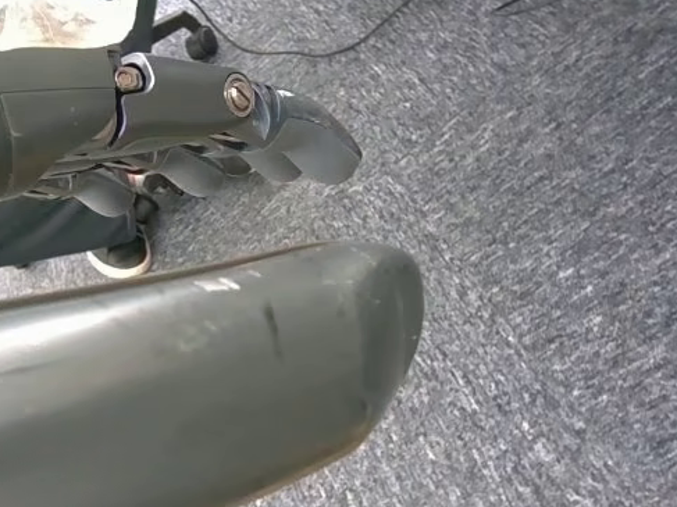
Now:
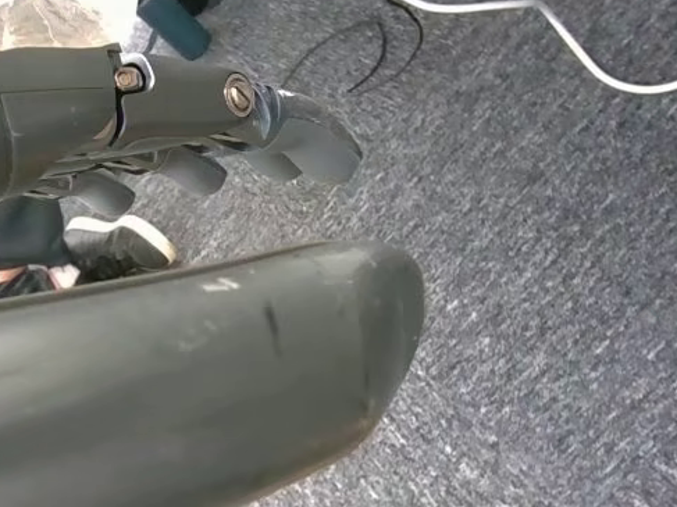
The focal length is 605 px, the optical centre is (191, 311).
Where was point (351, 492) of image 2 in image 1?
[406, 447]
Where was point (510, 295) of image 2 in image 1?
[639, 274]
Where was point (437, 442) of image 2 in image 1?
[514, 415]
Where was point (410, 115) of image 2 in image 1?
[564, 48]
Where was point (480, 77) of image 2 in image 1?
[665, 13]
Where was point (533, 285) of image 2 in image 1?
[670, 268]
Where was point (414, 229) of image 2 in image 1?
[540, 181]
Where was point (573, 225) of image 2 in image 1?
out of view
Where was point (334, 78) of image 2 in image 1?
out of view
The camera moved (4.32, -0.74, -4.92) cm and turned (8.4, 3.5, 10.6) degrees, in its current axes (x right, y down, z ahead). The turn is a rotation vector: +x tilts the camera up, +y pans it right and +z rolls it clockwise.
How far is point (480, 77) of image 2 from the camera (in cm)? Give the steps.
Same point in image 1: (665, 13)
Lens distortion: small
Corrected for the turn = (665, 13) rotated by (-8.4, -3.5, -10.6) degrees = (533, 57)
Disparity in x = 533 - 480 = 53 px
Pixels from centre = 533 - 191 = 342 px
Depth = (focal length * move right - pixels from centre * move ahead) / disparity = (605 * 4.32 - 342 * (-4.92)) / 53 = (2613.6 - (-1682.64)) / 53 = 4296.24 / 53 = 81.1 cm
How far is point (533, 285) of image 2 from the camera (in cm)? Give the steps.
Same point in image 1: (670, 268)
Lens distortion: too large to triangulate
Estimated depth ≈ 65.4 cm
